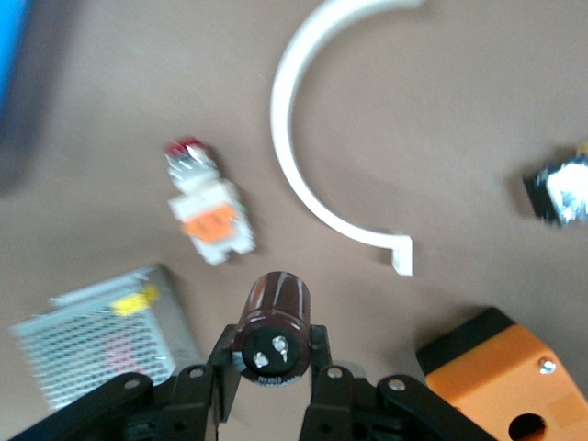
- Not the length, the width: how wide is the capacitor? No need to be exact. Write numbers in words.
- Three centimetres
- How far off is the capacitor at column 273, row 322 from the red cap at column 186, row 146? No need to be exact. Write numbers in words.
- Fifteen centimetres
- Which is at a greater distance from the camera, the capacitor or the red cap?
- The red cap
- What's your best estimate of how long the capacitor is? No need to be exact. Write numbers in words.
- Five centimetres
